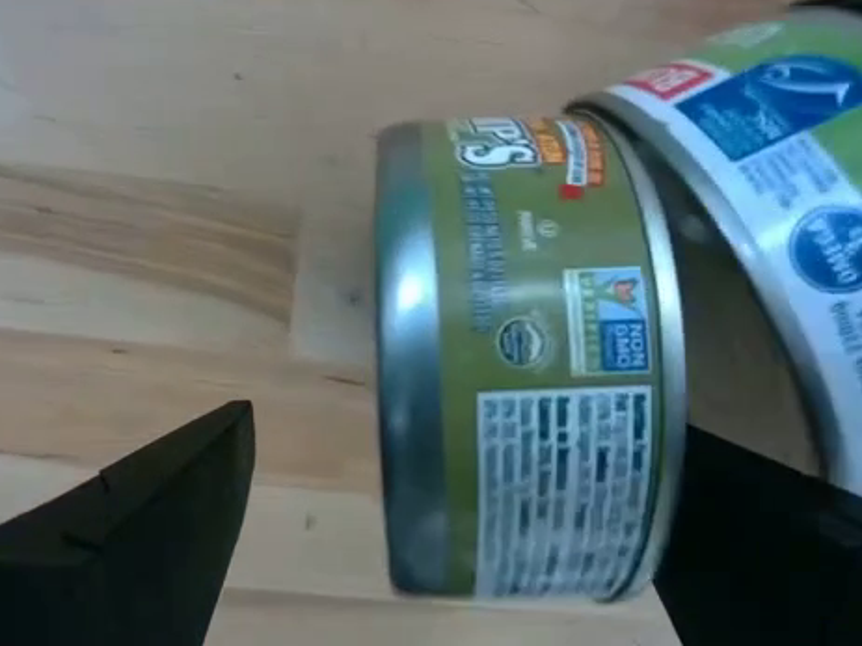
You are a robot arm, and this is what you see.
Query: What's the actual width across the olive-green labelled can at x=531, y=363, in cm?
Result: The breadth of the olive-green labelled can at x=531, y=363 is about 3.5 centimetres.
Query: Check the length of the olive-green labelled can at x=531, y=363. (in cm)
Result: Physically, the olive-green labelled can at x=531, y=363 is about 6.6 centimetres in length.
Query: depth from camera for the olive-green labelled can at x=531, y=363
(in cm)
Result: The olive-green labelled can at x=531, y=363 has a depth from the camera of 7.0 centimetres.
